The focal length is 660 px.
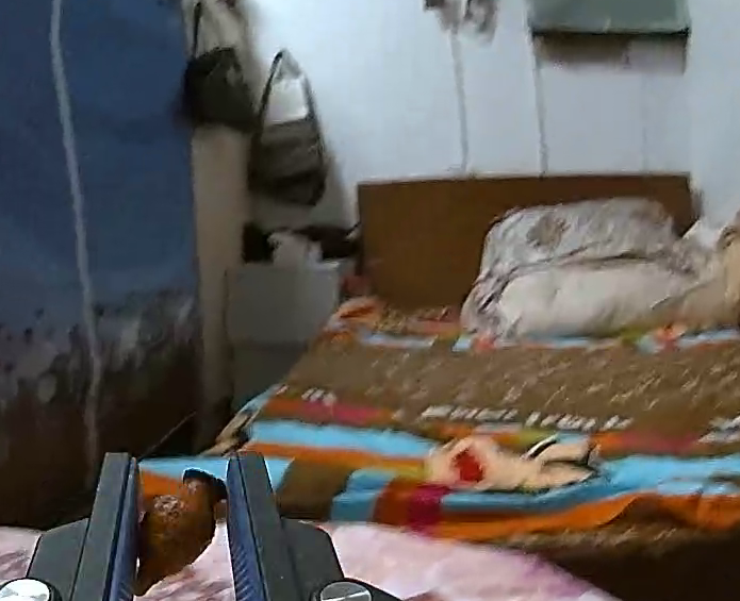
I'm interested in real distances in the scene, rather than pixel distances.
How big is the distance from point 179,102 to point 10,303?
1034mm

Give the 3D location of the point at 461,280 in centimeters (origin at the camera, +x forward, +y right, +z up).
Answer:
(257.0, 36.4, 7.8)

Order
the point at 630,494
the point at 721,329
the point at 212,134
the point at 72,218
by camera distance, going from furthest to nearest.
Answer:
the point at 212,134
the point at 721,329
the point at 72,218
the point at 630,494

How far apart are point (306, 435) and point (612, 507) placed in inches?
18.53

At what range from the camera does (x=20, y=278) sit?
109.2 cm

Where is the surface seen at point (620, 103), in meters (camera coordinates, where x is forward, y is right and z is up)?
(2.540, 1.097, 0.792)

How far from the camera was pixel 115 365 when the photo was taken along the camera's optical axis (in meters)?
1.418

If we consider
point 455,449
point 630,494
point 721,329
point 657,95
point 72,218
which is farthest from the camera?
point 657,95

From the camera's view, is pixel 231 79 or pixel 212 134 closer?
pixel 231 79

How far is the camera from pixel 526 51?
2.576 metres

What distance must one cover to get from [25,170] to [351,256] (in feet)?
5.310

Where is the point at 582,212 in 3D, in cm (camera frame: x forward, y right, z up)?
(221.7, 76.5, 29.9)

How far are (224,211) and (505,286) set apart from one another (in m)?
1.043

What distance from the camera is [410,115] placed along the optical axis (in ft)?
8.746

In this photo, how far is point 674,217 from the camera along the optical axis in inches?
96.02

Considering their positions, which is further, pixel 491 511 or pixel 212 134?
pixel 212 134

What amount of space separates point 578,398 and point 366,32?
1948mm

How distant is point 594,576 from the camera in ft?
2.101

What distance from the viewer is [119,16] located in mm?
1526

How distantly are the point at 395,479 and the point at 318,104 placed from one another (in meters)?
2.238

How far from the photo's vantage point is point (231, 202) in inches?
96.11

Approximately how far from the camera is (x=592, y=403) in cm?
123.6

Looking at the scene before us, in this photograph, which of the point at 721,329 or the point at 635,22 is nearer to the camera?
the point at 721,329
